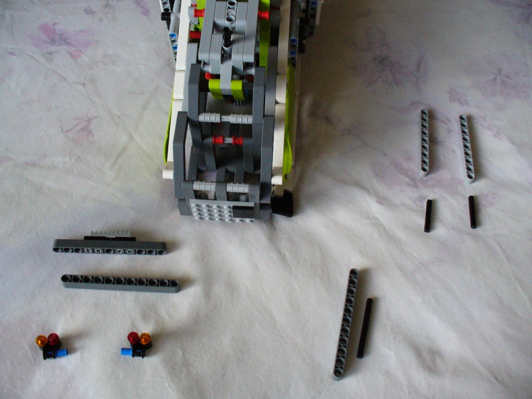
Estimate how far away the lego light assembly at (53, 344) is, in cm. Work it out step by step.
Edge pixels: (42, 334), (53, 358)
Actual size: about 1.8 cm
Size in pixels = sqrt((53 - 42)^2 + (358 - 334)^2) = 26 px
Focal length: about 570 px
Distance from the camera = focal length * actual size / size in pixels = 570 * 1.8 / 26 = 39.5 cm
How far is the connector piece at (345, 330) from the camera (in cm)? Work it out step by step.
Edge pixels: (355, 268), (337, 379)
Actual size: about 8.5 cm
Size in pixels = sqrt((355 - 337)^2 + (379 - 268)^2) = 112 px
Distance from the camera = focal length * actual size / size in pixels = 570 * 8.5 / 112 = 43.3 cm
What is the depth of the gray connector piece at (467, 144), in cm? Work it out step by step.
Edge pixels: (462, 114), (471, 182)
Actual size: about 6.3 cm
Size in pixels = sqrt((471 - 462)^2 + (182 - 114)^2) = 69 px
Distance from the camera = focal length * actual size / size in pixels = 570 * 6.3 / 69 = 52.0 cm
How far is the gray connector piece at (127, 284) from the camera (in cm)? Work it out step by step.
Edge pixels: (61, 281), (180, 287)
Actual size: about 8.9 cm
Size in pixels = sqrt((180 - 61)^2 + (287 - 281)^2) = 119 px
Distance from the camera = focal length * actual size / size in pixels = 570 * 8.9 / 119 = 42.6 cm
